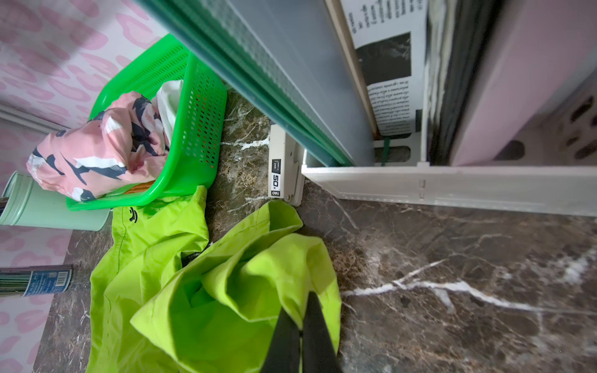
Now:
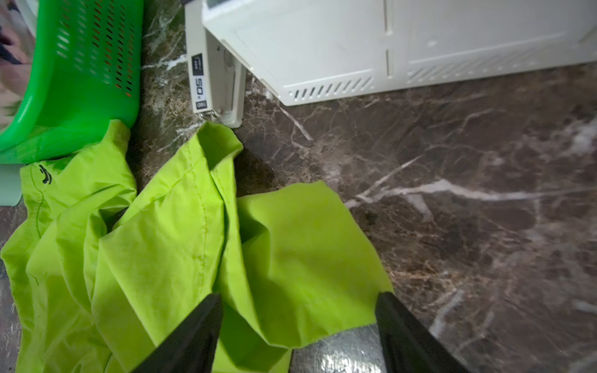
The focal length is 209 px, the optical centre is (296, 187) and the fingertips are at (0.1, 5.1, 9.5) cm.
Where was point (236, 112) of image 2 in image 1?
[298, 195]
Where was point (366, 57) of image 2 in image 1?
[404, 193]
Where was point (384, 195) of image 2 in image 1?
[416, 285]
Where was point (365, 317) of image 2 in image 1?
out of view
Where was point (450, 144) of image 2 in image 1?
[468, 255]
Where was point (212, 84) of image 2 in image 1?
[285, 180]
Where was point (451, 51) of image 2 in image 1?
[467, 198]
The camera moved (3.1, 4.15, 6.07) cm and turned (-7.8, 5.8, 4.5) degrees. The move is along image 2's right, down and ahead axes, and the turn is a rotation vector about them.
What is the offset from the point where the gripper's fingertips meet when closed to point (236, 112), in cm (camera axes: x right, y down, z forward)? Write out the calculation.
Same point in image 1: (298, 195)
Lens distortion: small, but non-square pixels can throw off triangulation
Depth ≈ 19.4 cm
Right of the camera ≈ -5.6 cm
Down from the camera ≈ -6.5 cm
From the fingertips = (right, down, depth) - fingertips = (-5.6, -6.5, 19.4) - (0.1, 5.1, 9.5) = (-5.7, -11.6, 9.9) cm
Would closing now pinch that exact spot? no
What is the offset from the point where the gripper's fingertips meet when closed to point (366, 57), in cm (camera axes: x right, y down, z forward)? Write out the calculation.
Same point in image 1: (404, 193)
Lens distortion: small, but non-square pixels can throw off triangulation
Depth ≈ 11.6 cm
Right of the camera ≈ 3.9 cm
Down from the camera ≈ -6.7 cm
From the fingertips = (right, down, depth) - fingertips = (3.9, -6.7, 11.6) - (0.1, 5.1, 9.5) = (3.8, -11.8, 2.1) cm
Would closing now pinch that exact spot? no
